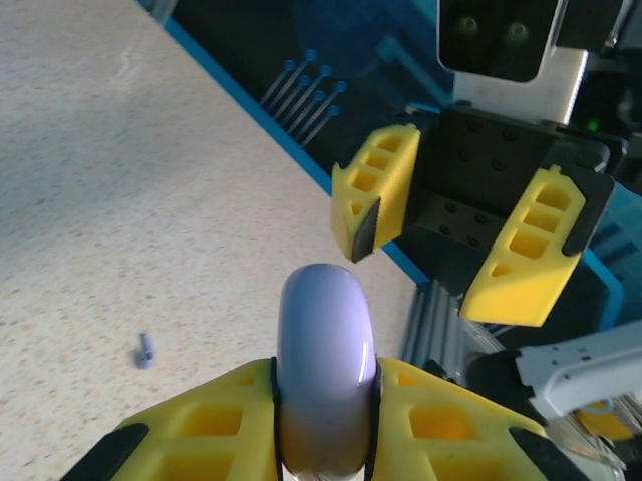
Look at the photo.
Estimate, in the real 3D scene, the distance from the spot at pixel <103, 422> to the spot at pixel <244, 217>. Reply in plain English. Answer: The distance from the spot at pixel <103, 422> to the spot at pixel <244, 217> is 11.4 in.
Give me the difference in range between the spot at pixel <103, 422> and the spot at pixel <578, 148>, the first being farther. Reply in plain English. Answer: With the spot at pixel <578, 148> set to zero depth, the spot at pixel <103, 422> sits at 5.3 in.
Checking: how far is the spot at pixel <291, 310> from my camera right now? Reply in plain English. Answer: The range from the camera to the spot at pixel <291, 310> is 3.1 in.
